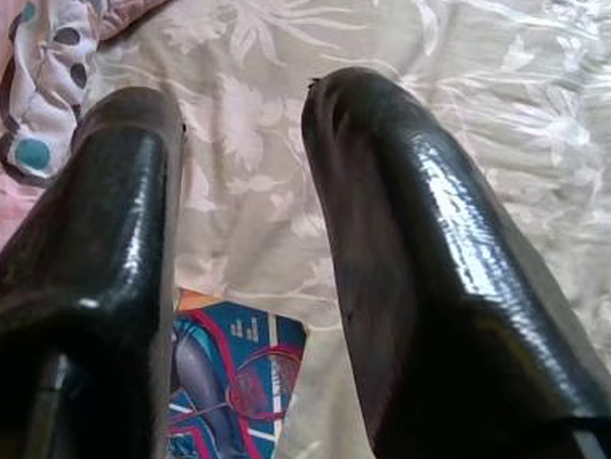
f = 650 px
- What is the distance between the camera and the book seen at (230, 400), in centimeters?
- It's roughly 40.0 centimeters from the lens.
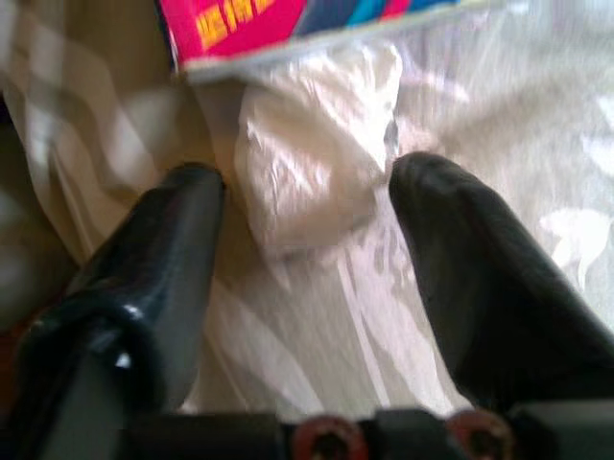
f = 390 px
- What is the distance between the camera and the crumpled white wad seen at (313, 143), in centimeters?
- It's roughly 9.4 centimeters from the lens.
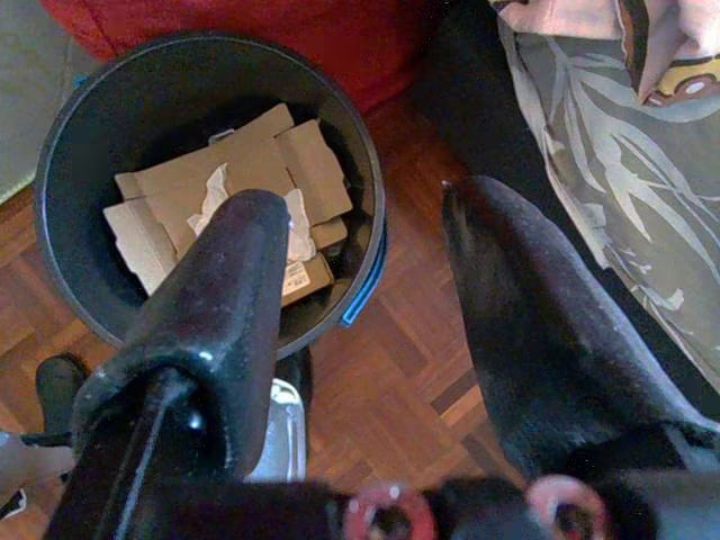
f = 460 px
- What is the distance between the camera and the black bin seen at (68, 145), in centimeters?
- It's roughly 40.0 centimeters from the lens.
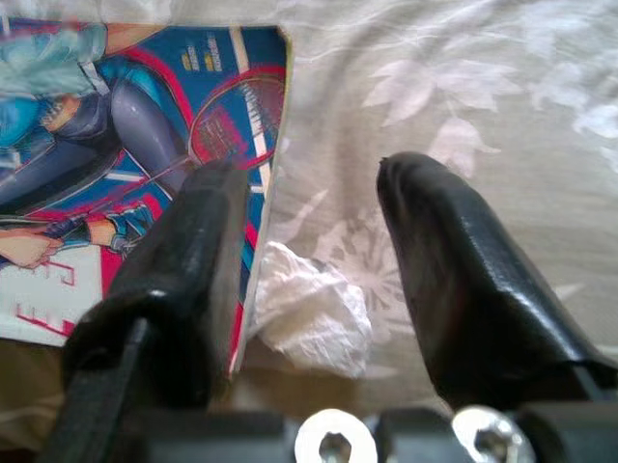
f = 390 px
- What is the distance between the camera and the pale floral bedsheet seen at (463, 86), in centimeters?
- It's roughly 19.5 centimeters from the lens.
